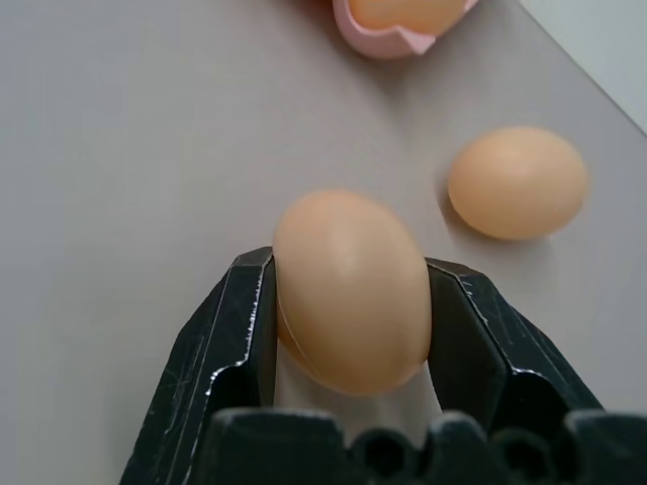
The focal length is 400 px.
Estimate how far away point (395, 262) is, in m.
0.084
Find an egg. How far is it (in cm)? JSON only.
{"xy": [354, 295], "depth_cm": 8.0}
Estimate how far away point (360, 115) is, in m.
0.150
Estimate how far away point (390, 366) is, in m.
0.082
